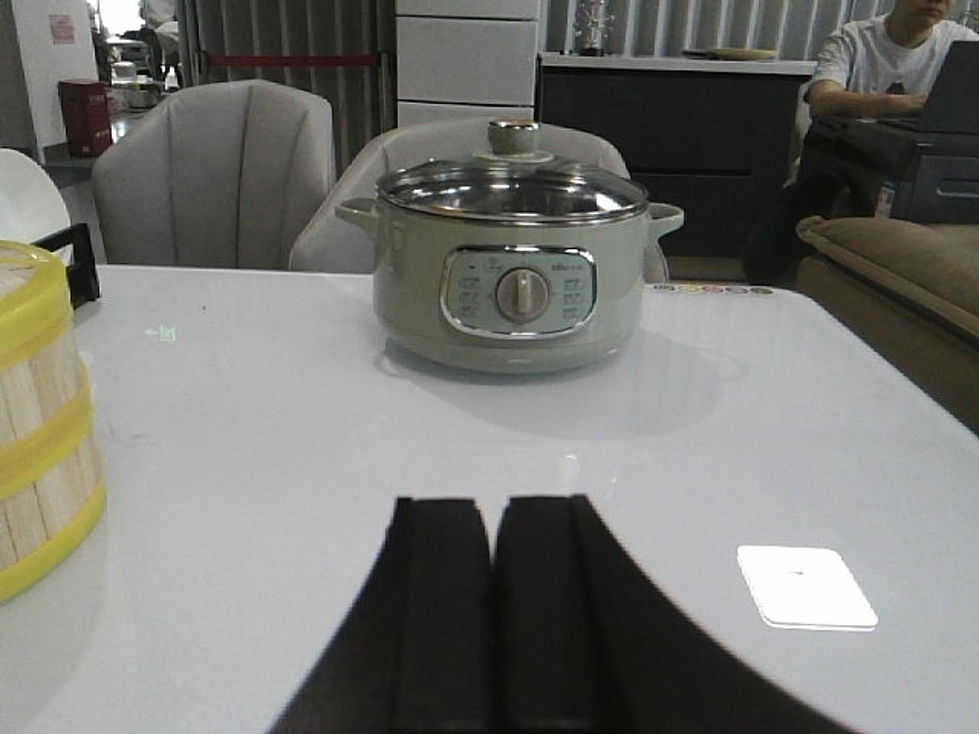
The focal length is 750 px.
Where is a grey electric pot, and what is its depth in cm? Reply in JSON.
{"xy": [511, 253], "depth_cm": 56.6}
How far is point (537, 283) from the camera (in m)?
0.571
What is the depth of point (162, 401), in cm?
58.1
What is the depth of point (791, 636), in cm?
37.2
